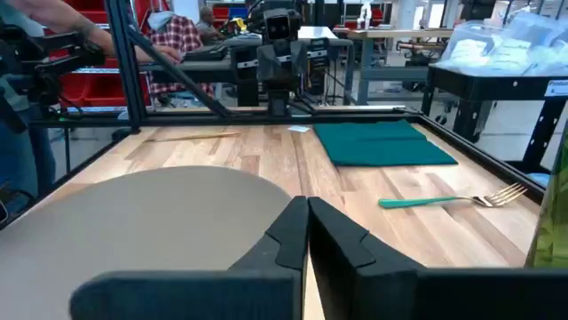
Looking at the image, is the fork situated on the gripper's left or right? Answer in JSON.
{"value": "right"}
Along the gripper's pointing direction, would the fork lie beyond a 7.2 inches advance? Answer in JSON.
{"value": true}
